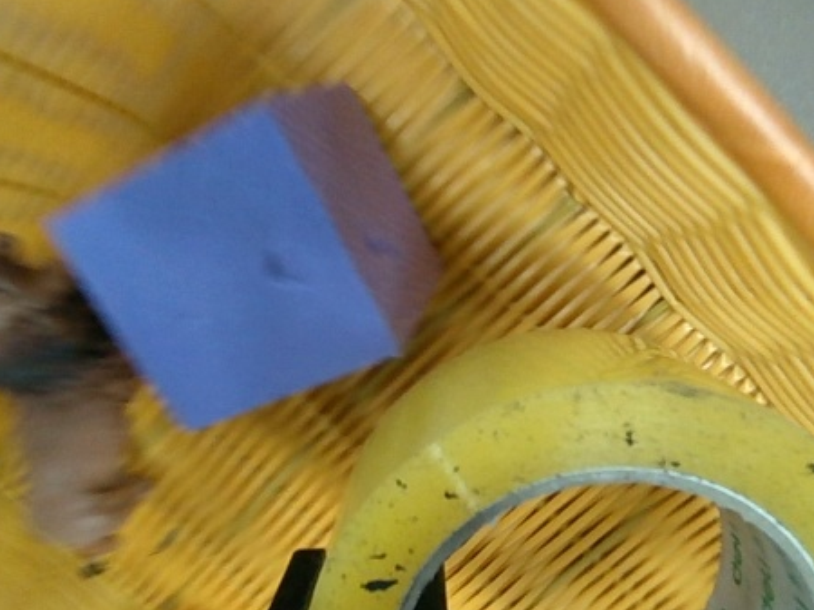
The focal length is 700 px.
Q1. If you guide a person facing the camera toward the yellow basket seen at x=608, y=181 by clock directions, with 12 straight ahead, is it closer to 9 o'clock or 3 o'clock?
A1. 9 o'clock

Q2. Suppose the purple cube seen at x=257, y=265 gets bumped leftward in the photo. Does that move it toward the centre?
A2. no

